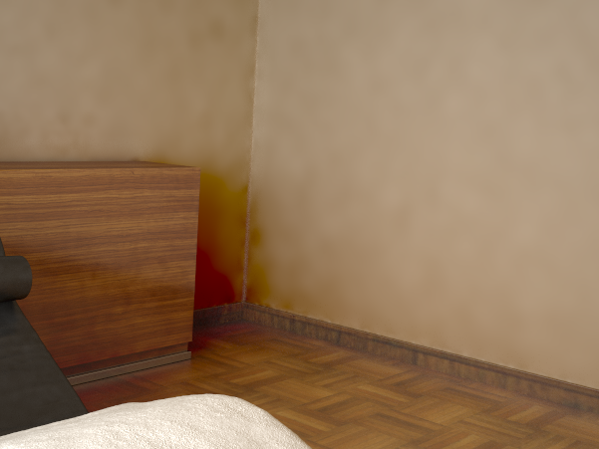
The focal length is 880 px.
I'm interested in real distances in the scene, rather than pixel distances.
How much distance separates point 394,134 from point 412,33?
1.65 feet

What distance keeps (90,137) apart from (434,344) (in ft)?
6.21

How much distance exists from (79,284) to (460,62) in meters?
1.97

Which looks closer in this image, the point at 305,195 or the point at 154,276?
the point at 154,276

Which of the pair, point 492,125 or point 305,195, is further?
point 305,195

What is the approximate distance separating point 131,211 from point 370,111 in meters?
1.34

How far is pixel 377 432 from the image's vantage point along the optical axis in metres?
3.37

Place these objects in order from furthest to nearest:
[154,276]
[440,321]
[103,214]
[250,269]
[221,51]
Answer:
1. [250,269]
2. [221,51]
3. [440,321]
4. [154,276]
5. [103,214]

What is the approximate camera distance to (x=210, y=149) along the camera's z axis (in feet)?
15.5

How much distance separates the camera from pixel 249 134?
4.92 meters

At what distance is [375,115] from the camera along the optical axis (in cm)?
438

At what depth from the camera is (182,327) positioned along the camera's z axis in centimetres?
412

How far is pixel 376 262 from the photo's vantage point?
4433 mm

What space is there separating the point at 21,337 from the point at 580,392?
2.35m

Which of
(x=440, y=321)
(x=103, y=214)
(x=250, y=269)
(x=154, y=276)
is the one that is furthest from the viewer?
(x=250, y=269)

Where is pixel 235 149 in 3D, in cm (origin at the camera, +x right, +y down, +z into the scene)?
(-35, -41, 486)

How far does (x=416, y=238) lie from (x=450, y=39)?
0.96 metres

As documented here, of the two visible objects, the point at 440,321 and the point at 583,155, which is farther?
the point at 440,321

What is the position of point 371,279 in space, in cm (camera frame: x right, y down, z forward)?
(36, 27, 446)

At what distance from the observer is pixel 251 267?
16.4 ft

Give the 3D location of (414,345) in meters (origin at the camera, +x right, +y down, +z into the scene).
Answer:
(0.55, 0.58, 4.31)

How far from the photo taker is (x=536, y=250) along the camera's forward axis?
3.87m

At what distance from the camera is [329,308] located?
4.65 meters
